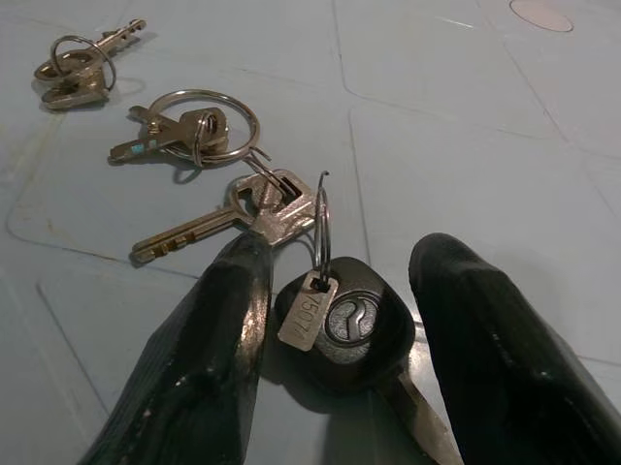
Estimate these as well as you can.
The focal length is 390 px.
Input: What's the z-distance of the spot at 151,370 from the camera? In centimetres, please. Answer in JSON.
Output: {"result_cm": 6.2}
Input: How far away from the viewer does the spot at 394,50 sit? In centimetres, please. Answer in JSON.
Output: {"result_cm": 21.0}
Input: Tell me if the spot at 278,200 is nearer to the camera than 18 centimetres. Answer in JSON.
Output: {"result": true}
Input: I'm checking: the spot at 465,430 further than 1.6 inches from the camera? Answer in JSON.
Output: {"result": true}
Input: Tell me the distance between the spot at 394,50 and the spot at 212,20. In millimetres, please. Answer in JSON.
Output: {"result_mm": 94}
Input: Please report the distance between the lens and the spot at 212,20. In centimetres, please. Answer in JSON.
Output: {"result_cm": 19.3}
